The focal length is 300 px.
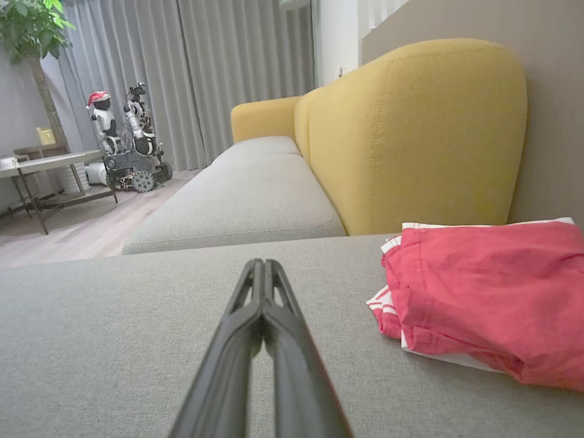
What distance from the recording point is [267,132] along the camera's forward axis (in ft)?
9.33

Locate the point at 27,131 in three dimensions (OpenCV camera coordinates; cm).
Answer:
(-256.7, -86.3, 269.0)

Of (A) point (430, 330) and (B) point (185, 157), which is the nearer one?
(A) point (430, 330)

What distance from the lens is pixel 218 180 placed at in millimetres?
1101

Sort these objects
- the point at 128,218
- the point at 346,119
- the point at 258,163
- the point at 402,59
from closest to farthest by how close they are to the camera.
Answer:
the point at 402,59 < the point at 346,119 < the point at 258,163 < the point at 128,218

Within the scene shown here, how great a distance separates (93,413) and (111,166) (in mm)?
3215

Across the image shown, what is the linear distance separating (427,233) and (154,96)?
388.5 centimetres

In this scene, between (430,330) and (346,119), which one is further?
(346,119)

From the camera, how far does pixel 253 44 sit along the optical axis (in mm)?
3392

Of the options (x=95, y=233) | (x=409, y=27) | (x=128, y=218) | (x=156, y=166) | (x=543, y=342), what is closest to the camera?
(x=543, y=342)

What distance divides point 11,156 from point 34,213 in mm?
655

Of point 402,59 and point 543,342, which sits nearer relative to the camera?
point 543,342

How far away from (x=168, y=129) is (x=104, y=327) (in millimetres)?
3731

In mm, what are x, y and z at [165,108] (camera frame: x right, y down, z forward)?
(-1501, -1309, 3527)

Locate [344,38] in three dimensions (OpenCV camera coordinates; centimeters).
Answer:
(32.8, -114.3, 202.4)

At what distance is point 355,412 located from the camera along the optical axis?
21.3cm

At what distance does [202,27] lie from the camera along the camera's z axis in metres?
3.31

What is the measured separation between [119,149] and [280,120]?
1.91 m

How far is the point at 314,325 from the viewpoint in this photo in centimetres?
29.6

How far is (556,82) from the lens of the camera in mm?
553

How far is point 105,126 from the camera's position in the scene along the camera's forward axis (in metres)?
3.21

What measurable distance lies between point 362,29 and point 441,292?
5.931 ft

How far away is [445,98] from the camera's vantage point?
0.56 m
